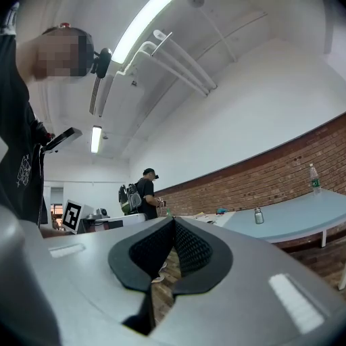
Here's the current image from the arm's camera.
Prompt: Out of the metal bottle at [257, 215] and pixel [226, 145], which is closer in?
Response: metal bottle at [257, 215]

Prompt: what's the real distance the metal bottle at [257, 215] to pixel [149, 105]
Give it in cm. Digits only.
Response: 268

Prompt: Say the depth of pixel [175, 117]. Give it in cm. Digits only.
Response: 211

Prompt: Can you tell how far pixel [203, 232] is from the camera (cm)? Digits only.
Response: 8

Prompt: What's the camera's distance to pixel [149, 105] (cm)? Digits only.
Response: 206

